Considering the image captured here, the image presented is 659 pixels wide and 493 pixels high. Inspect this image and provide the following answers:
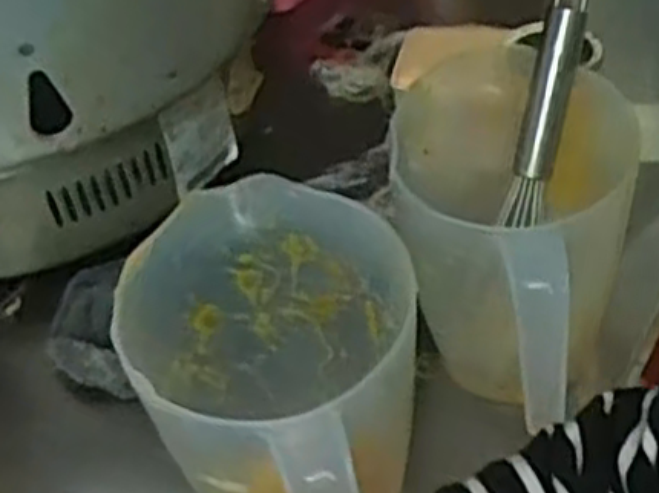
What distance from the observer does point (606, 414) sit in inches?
14.96

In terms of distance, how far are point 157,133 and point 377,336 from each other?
9.38 inches

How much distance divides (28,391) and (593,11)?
23.62 inches

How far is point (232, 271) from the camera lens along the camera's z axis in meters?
0.597

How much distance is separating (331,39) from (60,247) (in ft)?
1.191

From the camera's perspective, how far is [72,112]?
0.656 meters

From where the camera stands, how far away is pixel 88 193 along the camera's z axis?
29.24 inches

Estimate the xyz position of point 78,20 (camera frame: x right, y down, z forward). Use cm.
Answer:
(-14.1, -12.9, 61.9)

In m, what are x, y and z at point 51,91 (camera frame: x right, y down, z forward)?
(-0.161, -0.091, 0.639)

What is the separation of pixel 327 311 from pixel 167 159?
0.216m

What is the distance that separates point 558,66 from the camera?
1.928ft

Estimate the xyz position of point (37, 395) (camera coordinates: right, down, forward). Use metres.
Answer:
(-0.206, 0.106, 0.777)

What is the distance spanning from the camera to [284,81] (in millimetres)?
929

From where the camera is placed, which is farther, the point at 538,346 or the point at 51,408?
the point at 51,408

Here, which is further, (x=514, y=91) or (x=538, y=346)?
(x=514, y=91)

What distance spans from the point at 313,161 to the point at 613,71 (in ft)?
1.160

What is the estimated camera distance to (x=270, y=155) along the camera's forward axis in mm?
956

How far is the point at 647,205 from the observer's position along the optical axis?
30.97 inches

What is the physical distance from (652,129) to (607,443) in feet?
1.681

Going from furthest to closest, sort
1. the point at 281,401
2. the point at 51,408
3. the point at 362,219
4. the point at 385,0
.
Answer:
the point at 385,0, the point at 51,408, the point at 281,401, the point at 362,219

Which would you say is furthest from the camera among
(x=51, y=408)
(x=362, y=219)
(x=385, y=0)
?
(x=385, y=0)

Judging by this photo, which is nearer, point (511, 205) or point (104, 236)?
point (511, 205)

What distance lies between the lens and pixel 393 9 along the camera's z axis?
1.011m
